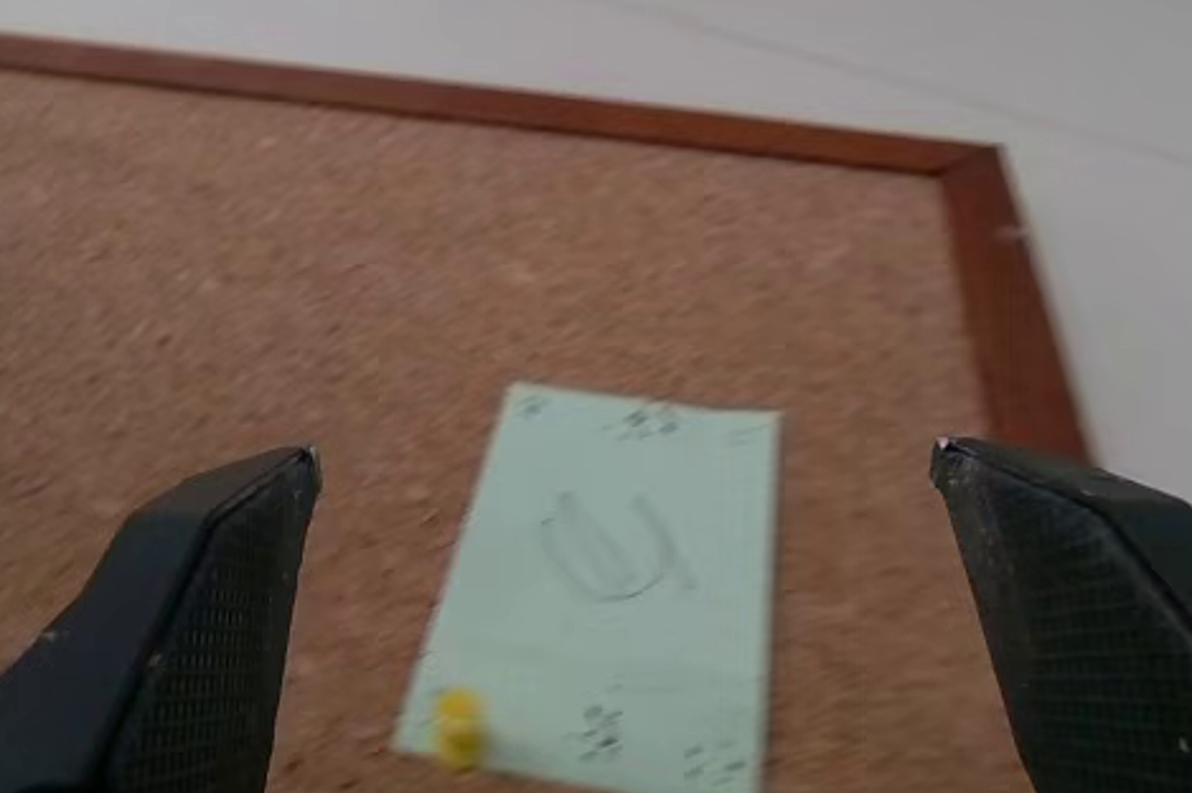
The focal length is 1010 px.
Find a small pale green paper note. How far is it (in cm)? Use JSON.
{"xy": [606, 603], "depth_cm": 15.8}
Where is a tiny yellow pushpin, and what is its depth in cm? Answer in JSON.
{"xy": [458, 718], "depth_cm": 14.1}
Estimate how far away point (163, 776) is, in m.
0.064
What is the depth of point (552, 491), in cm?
17.4
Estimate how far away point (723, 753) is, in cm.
14.1
